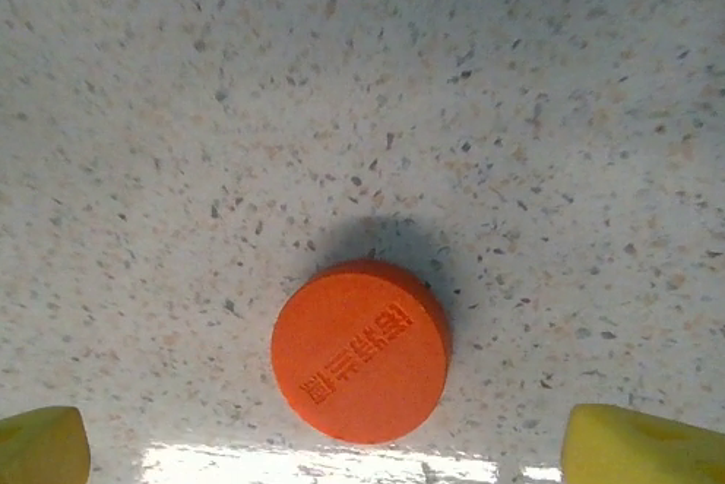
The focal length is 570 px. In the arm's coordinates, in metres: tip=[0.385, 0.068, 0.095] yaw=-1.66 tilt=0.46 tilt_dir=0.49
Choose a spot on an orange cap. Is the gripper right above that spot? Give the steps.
Orange cap: at (360, 344)
Going straight down, the gripper lands at: (385, 329)
Gap right in the picture: about -0.007 m
Gap up in the picture: about -0.005 m
Picture right, in the arm's axes = (cos(yaw), sin(yaw)) = (cos(-1.66), sin(-1.66)) = (-0.089, -0.996)
Picture up, in the arm's axes = (-sin(yaw), cos(yaw)) = (0.996, -0.089)
Move = gap right * picture right + gap up * picture up = -0.007 * (-0.089, -0.996) + (-0.005) * (0.996, -0.089) = (-0.004, 0.007) m
Goal = tip + move = (0.385, 0.068) + (-0.004, 0.007) = (0.381, 0.075) m
Length of the move = sqrt((-0.004)^2 + 0.007^2) = 0.008 m
Lined up (within 0.02 m)? 0.008 < 0.02, so yes
